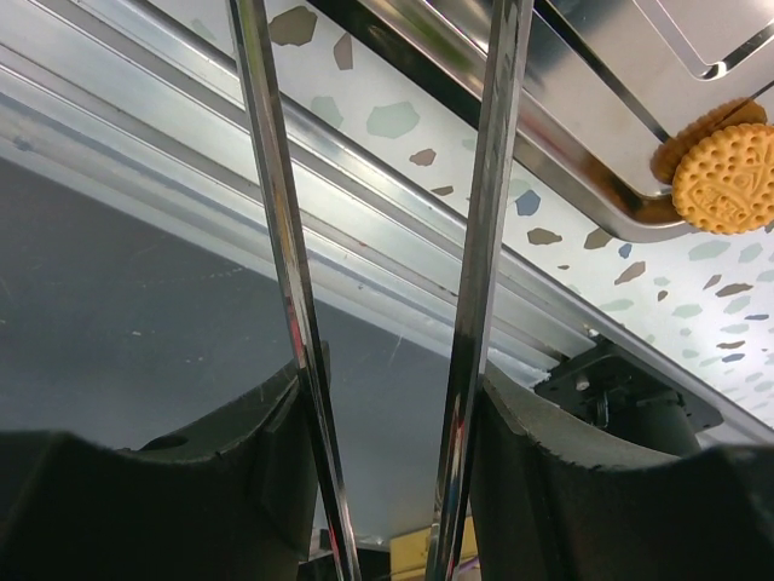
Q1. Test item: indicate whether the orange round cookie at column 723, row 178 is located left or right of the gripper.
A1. Right, as far as I can tell.

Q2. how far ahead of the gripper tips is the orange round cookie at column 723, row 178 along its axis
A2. That'd be 8 cm.

